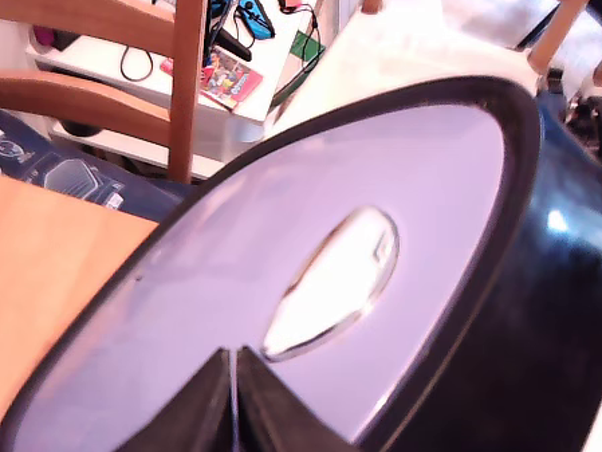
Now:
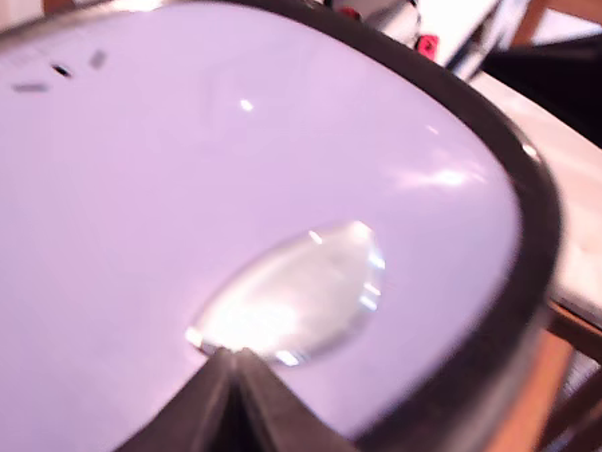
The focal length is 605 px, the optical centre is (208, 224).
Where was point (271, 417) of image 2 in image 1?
on the gripper
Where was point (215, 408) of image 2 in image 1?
on the gripper
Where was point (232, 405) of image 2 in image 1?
on the gripper
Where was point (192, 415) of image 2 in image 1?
on the gripper
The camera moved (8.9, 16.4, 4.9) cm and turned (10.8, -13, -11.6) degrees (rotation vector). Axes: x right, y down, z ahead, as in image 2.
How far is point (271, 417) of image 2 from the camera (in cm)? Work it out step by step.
Match in image 1: it moves with the camera, so can't triangulate
Estimated depth ≈ 9.7 cm
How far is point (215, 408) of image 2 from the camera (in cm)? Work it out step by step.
Match in image 1: it moves with the camera, so can't triangulate
Estimated depth ≈ 10.2 cm
